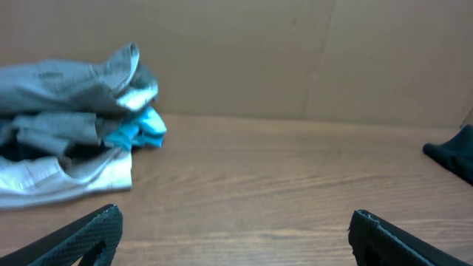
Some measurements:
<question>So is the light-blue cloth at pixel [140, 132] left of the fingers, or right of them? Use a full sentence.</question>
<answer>Relative to the end effector, the light-blue cloth falls on the left.</answer>
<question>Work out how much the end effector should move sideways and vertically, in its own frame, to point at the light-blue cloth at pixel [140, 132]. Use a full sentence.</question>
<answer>To line the gripper up with the light-blue cloth at pixel [140, 132] in its own frame, it should move 0.18 m left and 0.12 m down.</answer>
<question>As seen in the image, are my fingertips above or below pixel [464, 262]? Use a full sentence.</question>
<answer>The fingertips appear above pixel [464, 262] in the image.</answer>
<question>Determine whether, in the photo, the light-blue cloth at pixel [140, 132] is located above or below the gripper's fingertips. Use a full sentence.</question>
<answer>The light-blue cloth at pixel [140, 132] appears above the gripper's fingertips in the photo.</answer>
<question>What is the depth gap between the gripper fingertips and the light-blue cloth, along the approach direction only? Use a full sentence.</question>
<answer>The along-axis distance from the fingertips to the light-blue cloth works out to 0.33 m.</answer>
